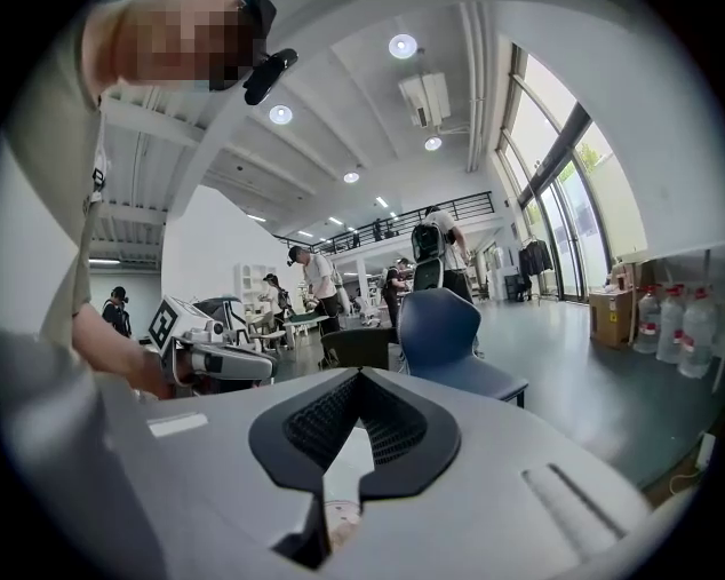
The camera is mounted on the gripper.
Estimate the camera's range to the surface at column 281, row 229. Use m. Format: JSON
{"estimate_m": 7.906}
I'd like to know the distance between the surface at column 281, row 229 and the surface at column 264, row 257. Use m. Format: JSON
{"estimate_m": 4.936}
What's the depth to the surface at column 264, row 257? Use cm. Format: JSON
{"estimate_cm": 383.8}
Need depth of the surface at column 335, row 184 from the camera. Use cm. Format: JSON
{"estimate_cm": 634.3}
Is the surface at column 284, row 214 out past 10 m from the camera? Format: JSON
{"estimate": false}
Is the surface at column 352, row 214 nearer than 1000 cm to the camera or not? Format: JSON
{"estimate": true}
